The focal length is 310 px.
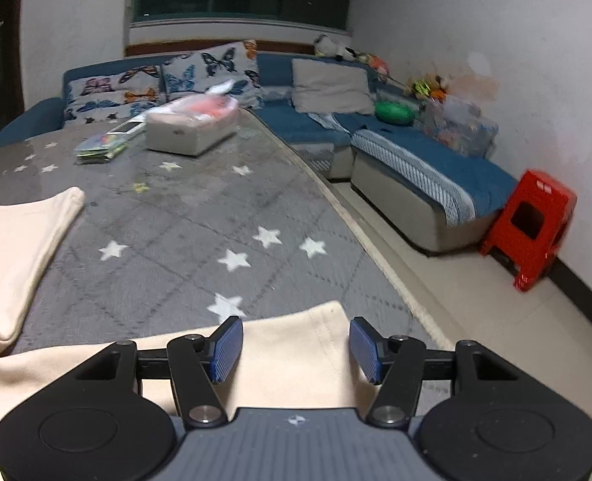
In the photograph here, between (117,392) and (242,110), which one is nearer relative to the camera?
(117,392)

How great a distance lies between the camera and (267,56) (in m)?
1.878

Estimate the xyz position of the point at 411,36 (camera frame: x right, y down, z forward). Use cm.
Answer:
(91.2, -162.3, 196.4)

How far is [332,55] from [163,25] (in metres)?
1.378

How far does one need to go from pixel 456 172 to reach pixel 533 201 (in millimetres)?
417

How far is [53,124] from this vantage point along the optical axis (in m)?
1.246

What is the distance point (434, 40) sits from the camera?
1.782 m

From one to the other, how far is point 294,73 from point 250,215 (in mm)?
2027

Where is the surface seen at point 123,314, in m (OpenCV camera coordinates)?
(-0.110, 0.046, 0.173)

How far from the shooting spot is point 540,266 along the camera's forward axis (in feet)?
3.816

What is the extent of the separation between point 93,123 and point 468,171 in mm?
1544

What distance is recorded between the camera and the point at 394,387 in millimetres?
64

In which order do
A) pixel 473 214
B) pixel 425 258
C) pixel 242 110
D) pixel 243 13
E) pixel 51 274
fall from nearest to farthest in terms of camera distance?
pixel 51 274 < pixel 242 110 < pixel 473 214 < pixel 425 258 < pixel 243 13

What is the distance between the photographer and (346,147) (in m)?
1.681

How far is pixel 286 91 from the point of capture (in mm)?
2018

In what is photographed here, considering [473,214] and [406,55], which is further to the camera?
[406,55]

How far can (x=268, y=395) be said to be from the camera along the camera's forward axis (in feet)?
0.471

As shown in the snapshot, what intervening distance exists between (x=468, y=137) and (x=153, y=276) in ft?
5.963

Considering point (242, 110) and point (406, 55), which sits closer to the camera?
point (242, 110)

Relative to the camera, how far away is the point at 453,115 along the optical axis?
5.139 ft

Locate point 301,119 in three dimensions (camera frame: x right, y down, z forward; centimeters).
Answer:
(3.3, -71.7, 176.0)

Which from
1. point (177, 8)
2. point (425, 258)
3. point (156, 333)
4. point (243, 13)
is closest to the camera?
point (156, 333)

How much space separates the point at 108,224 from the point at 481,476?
0.968ft
